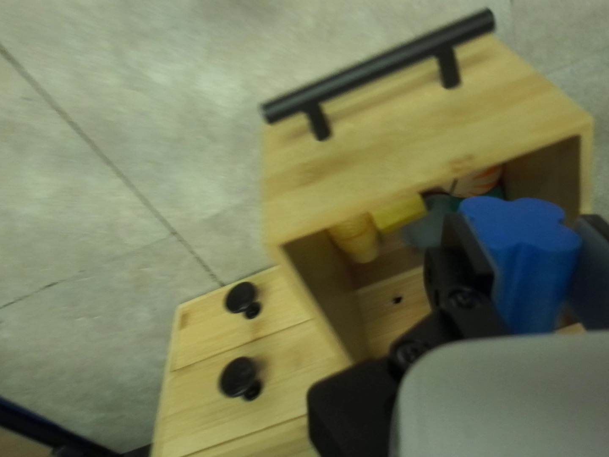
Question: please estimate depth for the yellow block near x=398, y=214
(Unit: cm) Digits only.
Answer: 33.6

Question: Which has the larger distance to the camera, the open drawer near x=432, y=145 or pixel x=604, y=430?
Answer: open drawer near x=432, y=145

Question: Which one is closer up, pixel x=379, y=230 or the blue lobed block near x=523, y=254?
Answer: blue lobed block near x=523, y=254

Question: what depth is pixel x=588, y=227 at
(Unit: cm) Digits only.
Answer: 13.9

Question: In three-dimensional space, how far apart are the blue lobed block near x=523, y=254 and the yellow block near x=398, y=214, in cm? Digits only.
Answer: 19.5

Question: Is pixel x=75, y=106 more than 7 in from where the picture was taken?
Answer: Yes.

